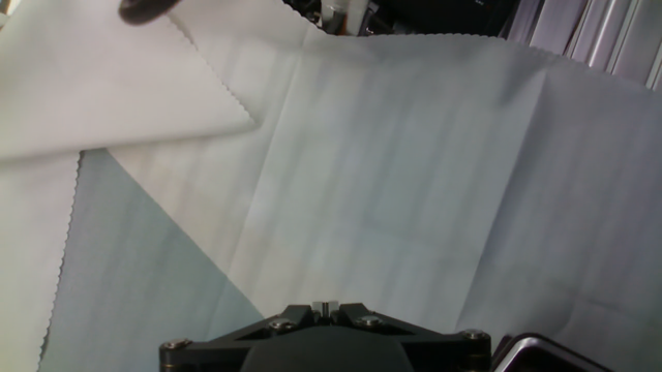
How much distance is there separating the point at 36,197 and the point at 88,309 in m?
0.107

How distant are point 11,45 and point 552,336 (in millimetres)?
535

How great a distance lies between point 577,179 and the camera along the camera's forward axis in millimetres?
419

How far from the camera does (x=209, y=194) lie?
1.350 feet

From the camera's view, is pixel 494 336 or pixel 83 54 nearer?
pixel 83 54

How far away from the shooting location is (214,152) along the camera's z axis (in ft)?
1.343

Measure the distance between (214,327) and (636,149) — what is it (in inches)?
16.10

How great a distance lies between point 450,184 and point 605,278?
6.51 inches

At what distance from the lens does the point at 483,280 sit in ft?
1.381

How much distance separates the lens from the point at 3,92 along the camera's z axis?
1.292 feet

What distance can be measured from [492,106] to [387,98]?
0.093 metres

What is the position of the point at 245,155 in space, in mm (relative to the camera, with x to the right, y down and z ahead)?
(-78, -23, 410)

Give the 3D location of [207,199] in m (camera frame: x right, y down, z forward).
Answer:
(-0.112, 0.016, 0.412)

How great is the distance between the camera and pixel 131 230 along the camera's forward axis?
412 mm

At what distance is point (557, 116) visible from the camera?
0.416 metres

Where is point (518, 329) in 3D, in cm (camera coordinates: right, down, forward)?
(16.7, 13.3, 42.4)

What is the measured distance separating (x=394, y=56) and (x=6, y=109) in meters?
0.333

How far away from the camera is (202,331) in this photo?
417 millimetres

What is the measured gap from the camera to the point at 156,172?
409mm
